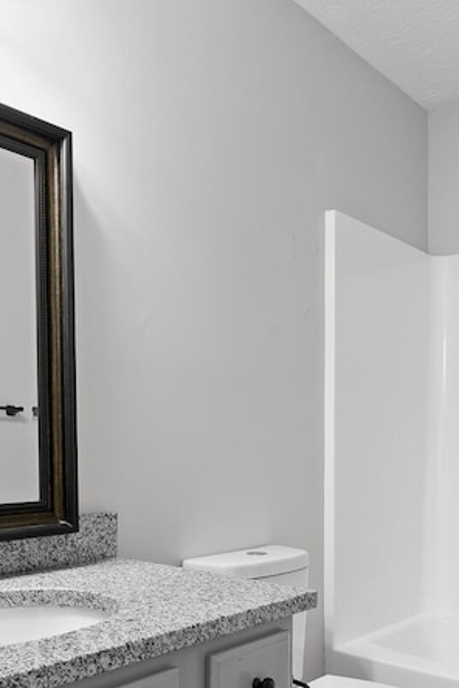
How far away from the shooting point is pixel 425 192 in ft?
10.7

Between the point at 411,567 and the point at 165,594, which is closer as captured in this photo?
the point at 165,594

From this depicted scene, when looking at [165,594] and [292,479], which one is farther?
[292,479]

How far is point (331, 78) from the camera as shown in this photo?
270 cm

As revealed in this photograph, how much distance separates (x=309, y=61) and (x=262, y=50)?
25cm

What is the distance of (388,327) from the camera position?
2.86 metres

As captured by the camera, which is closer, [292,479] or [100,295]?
[100,295]

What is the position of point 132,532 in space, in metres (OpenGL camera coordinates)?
(-0.23, -0.45, -1.79)

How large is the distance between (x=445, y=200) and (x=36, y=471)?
7.32ft

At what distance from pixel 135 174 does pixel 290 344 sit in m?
0.73

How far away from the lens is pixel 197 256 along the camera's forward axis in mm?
2085

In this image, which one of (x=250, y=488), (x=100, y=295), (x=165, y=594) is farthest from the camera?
(x=250, y=488)

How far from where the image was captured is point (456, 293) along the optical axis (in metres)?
3.14

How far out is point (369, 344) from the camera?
8.97 ft

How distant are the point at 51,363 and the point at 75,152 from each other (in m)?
0.48

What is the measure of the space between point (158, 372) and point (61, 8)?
2.68 feet

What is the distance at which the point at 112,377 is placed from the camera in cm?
180

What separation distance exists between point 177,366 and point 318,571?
911 mm

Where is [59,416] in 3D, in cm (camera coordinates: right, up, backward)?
(-36, -16, -163)

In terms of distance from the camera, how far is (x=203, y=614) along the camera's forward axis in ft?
3.71

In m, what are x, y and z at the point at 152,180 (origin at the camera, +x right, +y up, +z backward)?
(-0.19, 0.39, -1.98)

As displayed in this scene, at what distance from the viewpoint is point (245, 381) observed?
7.21ft

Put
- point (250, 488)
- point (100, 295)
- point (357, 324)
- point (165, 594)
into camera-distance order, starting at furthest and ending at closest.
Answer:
point (357, 324), point (250, 488), point (100, 295), point (165, 594)
